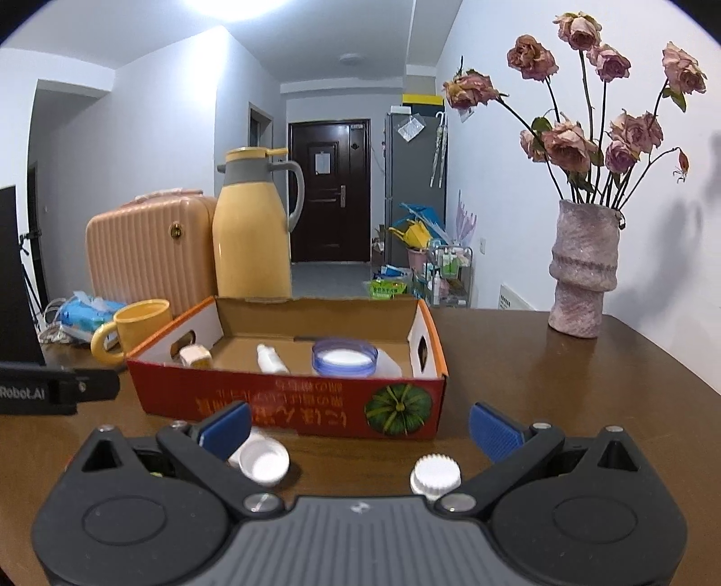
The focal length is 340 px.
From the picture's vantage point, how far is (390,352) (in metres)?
0.477

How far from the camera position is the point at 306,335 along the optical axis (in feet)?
1.688

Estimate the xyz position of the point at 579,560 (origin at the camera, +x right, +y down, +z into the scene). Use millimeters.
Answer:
(35, 37, 35)

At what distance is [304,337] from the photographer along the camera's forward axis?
1.687ft

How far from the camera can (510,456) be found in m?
0.072

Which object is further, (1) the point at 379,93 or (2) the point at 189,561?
(1) the point at 379,93

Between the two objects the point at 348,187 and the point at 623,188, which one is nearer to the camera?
the point at 623,188

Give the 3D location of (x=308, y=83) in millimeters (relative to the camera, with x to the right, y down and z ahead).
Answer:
(-729, -3347, 3709)

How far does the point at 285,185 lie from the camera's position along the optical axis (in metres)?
4.464

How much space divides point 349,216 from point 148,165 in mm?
2840

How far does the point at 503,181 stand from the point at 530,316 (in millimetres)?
1128

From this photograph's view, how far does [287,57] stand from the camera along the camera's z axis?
2.857 m

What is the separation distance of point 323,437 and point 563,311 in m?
0.483

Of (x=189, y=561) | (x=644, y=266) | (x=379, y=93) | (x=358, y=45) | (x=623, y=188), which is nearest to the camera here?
(x=189, y=561)

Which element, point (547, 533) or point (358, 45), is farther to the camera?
point (358, 45)

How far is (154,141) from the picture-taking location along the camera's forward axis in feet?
7.526

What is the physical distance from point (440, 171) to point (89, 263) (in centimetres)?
289.5

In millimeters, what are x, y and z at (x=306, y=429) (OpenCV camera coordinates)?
(-52, 98, 303)

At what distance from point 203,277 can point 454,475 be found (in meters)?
0.516

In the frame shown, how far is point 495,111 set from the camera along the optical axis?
1.397m

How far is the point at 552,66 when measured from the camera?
304mm

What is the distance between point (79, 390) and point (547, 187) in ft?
4.293

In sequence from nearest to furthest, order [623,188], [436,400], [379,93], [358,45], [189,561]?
[189,561] < [436,400] < [623,188] < [358,45] < [379,93]
